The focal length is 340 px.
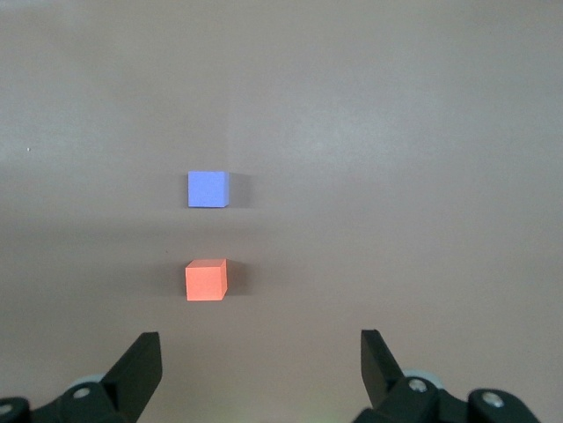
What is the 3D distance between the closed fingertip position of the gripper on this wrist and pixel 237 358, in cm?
56.5

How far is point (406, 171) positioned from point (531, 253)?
0.961 feet

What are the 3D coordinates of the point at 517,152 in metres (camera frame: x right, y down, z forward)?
(0.434, -0.113, 0.625)

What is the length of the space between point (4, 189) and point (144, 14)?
1.359 feet

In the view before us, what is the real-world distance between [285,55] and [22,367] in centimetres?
79.2

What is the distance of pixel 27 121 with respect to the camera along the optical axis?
61.9cm

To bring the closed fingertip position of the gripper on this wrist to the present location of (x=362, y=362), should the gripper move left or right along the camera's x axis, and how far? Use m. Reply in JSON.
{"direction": "right", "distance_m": 0.054}

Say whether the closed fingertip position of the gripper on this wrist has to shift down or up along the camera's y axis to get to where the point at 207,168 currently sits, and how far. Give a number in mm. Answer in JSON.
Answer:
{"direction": "up", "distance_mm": 141}

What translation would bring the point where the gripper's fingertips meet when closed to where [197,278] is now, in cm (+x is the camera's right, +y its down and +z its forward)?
(-13.9, 5.5, 42.8)

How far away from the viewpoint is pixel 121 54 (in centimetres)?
60.6

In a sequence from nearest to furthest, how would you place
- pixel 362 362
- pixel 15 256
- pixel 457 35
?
pixel 362 362 → pixel 457 35 → pixel 15 256

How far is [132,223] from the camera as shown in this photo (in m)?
0.64

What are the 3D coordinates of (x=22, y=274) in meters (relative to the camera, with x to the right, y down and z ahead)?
(-0.505, 0.119, 0.652)

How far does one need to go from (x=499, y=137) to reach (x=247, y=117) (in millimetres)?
464

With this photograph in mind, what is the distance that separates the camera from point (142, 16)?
1.964ft

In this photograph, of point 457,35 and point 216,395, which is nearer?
point 457,35

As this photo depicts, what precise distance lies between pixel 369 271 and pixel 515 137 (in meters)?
0.36

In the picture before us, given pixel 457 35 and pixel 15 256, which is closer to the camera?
pixel 457 35

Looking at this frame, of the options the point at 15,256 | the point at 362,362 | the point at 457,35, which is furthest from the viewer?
the point at 15,256

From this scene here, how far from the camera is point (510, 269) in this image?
0.65m

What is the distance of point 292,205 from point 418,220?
0.24 m

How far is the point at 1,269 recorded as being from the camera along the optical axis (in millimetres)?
650

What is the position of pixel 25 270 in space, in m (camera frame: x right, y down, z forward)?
(-0.498, 0.110, 0.651)

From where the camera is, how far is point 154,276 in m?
0.66

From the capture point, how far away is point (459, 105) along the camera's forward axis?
61.5cm

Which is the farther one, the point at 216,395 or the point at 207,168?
the point at 216,395

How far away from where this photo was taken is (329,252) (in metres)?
0.65
